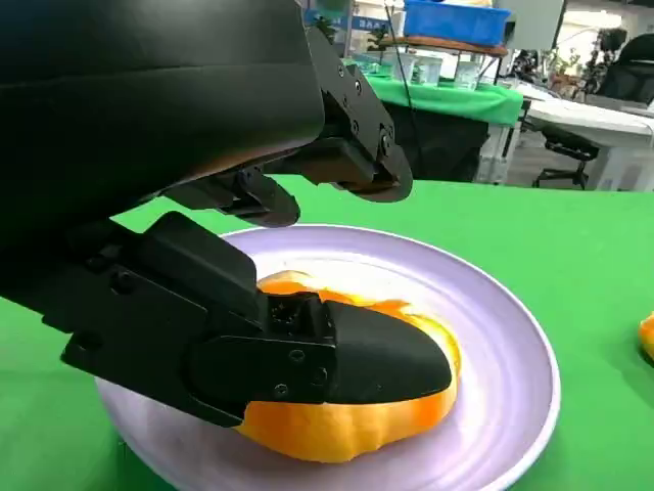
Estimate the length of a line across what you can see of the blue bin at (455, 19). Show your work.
True size ≈ 23.2 cm
Opposite edges: (405, 16), (504, 29)
Size in the image = sqrt((504 - 405)^2 + (29 - 16)^2) = 100 px
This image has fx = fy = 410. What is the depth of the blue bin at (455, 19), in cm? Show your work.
Distance from the camera = focal length * true size / size in the image = 410 * 23.2 / 100 = 95.1 cm
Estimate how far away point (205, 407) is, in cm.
8.9
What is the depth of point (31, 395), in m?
0.158
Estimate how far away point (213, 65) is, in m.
0.066
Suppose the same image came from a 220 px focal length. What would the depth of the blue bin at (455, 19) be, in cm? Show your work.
Distance from the camera = focal length * true size / size in the image = 220 * 23.2 / 100 = 51.0 cm
